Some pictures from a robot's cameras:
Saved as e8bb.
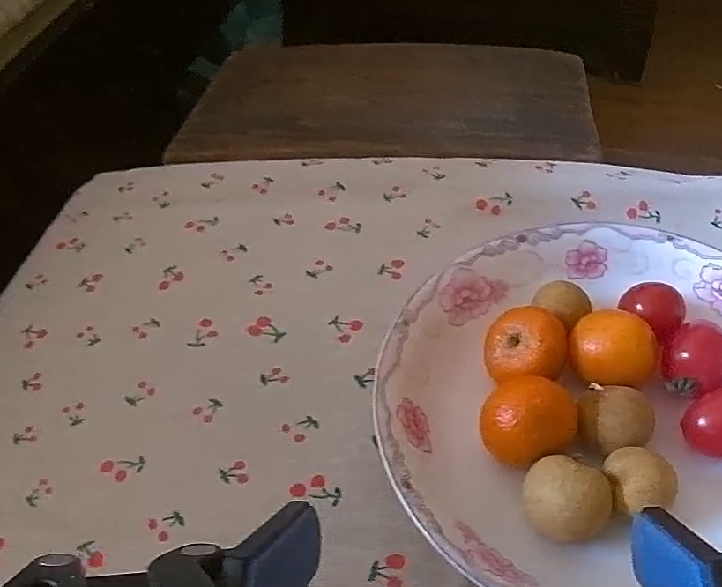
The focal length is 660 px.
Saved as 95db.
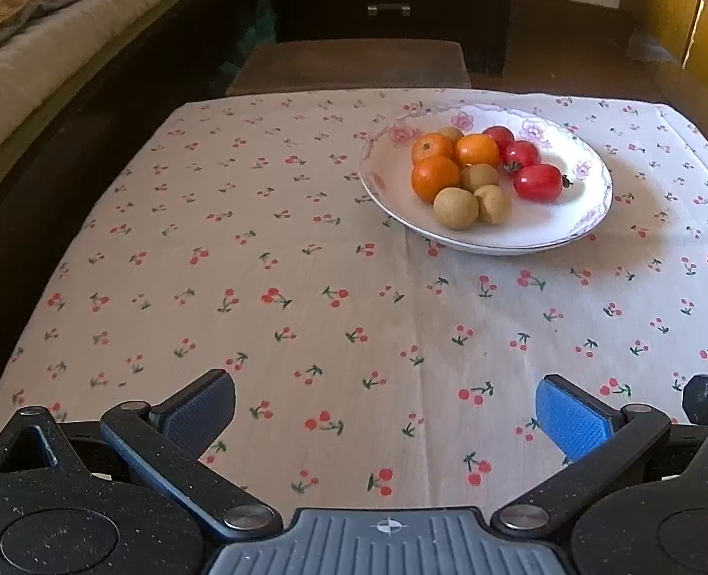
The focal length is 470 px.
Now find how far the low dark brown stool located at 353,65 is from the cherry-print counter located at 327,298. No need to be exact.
It comes to 35 cm.
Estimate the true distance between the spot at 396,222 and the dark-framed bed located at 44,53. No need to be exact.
I get 34 cm.
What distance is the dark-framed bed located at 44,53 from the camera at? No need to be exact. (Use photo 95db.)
I'd say 30 cm.
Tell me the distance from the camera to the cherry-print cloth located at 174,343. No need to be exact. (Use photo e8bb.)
The depth is 30 cm.
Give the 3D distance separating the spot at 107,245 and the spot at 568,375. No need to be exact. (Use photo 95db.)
33 cm or so.
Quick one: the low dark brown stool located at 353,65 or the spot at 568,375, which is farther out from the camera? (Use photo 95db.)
It's the low dark brown stool located at 353,65.
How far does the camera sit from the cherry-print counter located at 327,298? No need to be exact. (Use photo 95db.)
I'd say 29 cm.
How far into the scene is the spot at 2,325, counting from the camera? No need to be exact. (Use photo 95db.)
I'd say 27 cm.
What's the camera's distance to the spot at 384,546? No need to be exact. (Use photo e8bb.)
It's roughly 22 cm from the lens.
